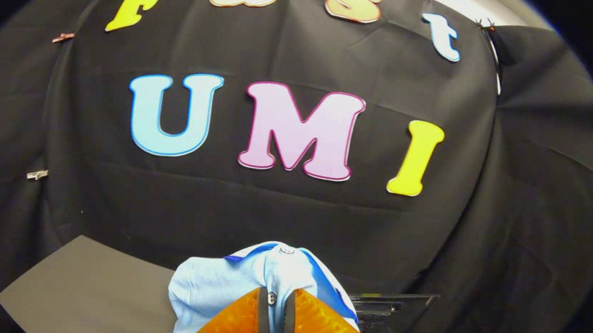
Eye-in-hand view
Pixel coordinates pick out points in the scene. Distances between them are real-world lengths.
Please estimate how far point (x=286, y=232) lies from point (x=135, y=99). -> 76.6 cm
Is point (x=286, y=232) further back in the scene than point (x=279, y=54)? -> yes
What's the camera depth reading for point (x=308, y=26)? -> 63.9 cm
